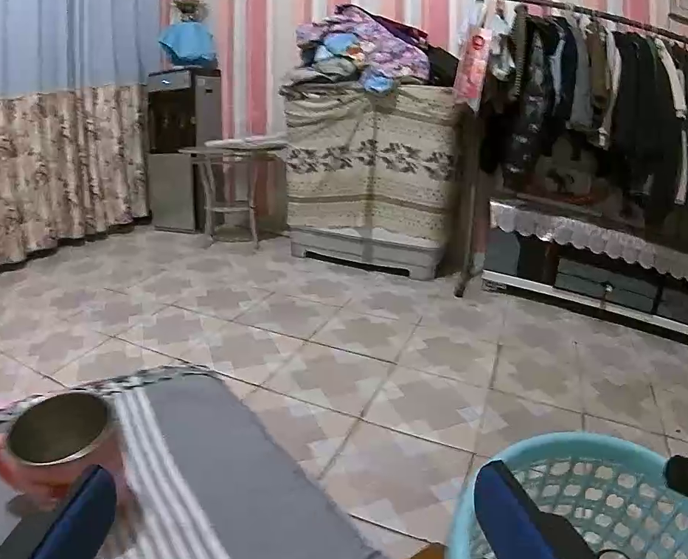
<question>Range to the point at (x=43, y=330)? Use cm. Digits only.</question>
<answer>144.2</answer>
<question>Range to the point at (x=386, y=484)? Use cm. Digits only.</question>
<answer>90.5</answer>
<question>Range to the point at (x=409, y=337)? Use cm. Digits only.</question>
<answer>155.3</answer>
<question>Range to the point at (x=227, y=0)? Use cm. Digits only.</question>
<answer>242.3</answer>
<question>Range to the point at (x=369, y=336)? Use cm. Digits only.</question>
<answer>153.7</answer>
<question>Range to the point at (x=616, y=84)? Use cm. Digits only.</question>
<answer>143.8</answer>
